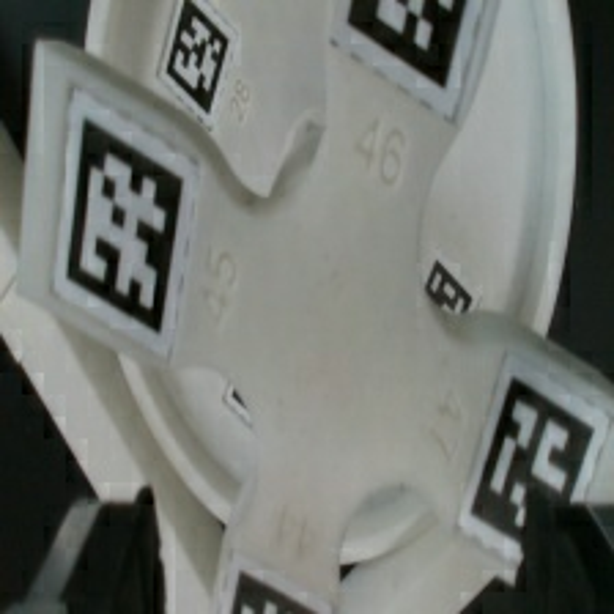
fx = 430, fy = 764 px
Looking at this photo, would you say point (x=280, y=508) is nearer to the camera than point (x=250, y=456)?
yes
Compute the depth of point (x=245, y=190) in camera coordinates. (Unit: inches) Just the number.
3.4
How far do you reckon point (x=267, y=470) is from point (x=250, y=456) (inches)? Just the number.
5.1
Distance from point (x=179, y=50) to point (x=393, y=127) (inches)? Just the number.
5.1
